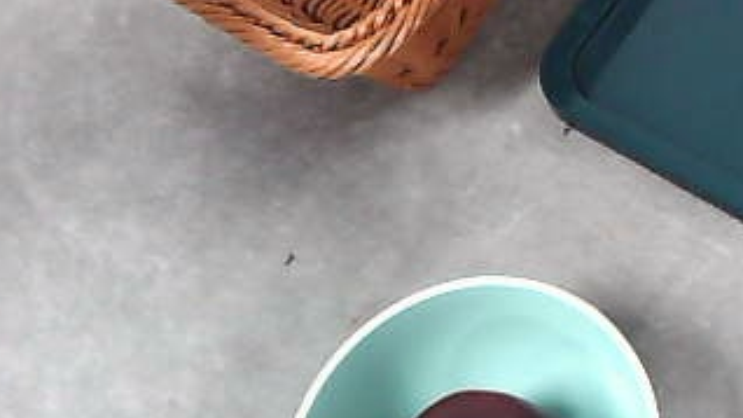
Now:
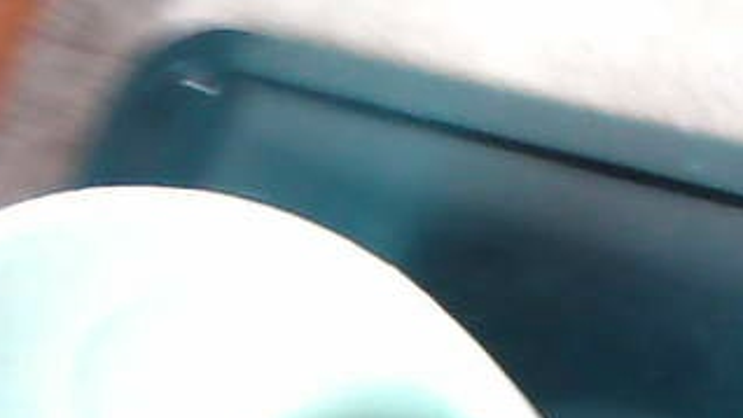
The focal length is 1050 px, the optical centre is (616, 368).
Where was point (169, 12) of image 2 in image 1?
out of view
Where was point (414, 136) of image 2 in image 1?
out of view
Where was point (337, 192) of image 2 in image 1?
out of view
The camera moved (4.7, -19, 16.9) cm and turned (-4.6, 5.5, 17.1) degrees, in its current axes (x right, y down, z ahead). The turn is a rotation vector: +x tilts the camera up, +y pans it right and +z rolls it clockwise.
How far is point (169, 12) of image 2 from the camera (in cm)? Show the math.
In image 1: out of view, so can't triangulate
Depth by eye ≈ 25.3 cm
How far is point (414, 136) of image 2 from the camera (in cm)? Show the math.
In image 1: out of view, so can't triangulate
Depth by eye ≈ 22.6 cm
